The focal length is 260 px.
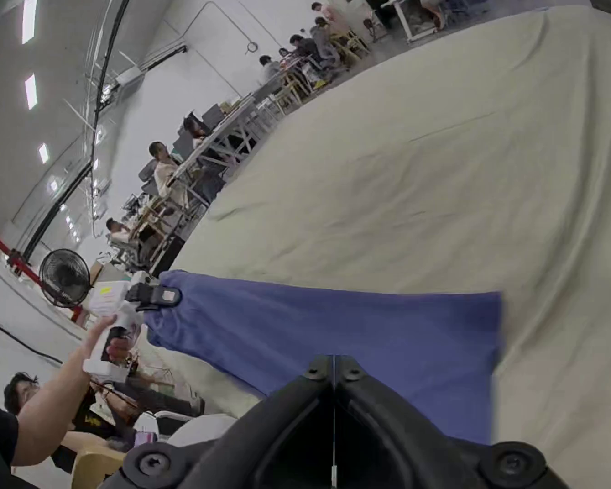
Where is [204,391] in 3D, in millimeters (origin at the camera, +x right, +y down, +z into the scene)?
(-193, 270, 414)

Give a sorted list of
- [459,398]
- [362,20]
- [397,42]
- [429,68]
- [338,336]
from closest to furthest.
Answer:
[459,398] < [338,336] < [429,68] < [397,42] < [362,20]

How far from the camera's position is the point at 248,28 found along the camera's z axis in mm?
5809

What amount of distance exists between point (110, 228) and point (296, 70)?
437.8 cm

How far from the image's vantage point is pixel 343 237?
16.61 inches

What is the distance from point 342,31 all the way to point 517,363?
5811 mm

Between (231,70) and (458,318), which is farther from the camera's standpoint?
(231,70)

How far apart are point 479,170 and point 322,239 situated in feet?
0.927

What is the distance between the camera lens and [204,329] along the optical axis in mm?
356

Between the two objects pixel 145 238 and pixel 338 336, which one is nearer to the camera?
pixel 338 336

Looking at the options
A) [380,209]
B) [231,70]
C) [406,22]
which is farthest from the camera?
[231,70]

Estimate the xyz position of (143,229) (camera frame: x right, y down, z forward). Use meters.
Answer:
(-2.795, -0.255, 3.954)

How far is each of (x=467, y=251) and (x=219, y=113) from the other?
310.1cm

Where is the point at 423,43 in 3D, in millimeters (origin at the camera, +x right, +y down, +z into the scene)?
(1588, -2864, 2673)

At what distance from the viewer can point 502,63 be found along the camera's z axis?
1.333 ft

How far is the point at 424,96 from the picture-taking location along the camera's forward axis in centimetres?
54.2

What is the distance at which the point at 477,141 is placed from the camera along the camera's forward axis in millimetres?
335

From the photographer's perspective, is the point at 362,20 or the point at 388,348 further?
the point at 362,20

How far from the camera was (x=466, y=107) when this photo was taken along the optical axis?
1.324 feet

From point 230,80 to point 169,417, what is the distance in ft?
31.439

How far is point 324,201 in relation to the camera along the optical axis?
536 mm

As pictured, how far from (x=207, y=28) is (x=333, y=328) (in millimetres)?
9604

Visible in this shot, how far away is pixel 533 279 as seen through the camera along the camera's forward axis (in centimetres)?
18.4
